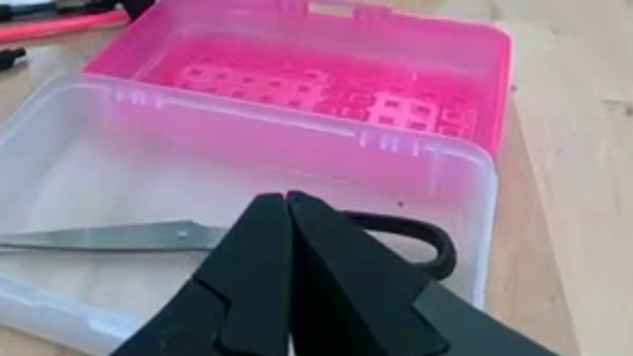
Relative to the camera, pixel column 168, row 110 sits at a depth of 33.8 centimetres.
The camera sees pixel column 470, row 172 at a depth of 30.8 centimetres.
Measured from the camera, pixel column 262, row 142 is 33.4 centimetres away.
The depth of pixel column 295, row 48 exceeds that of pixel column 114, row 116 by 9.8 centimetres.
The camera sees pixel column 61, row 127 at a depth of 33.8 centimetres.
From the lens, pixel column 185, row 249 is about 30.0 centimetres away.
